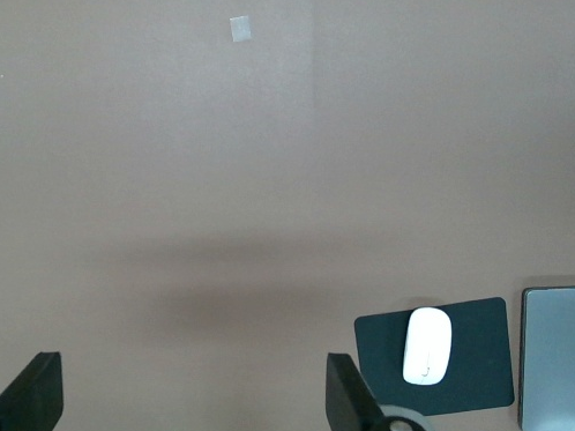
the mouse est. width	0.061 metres.
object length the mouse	0.112 metres.
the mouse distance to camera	0.603 metres.
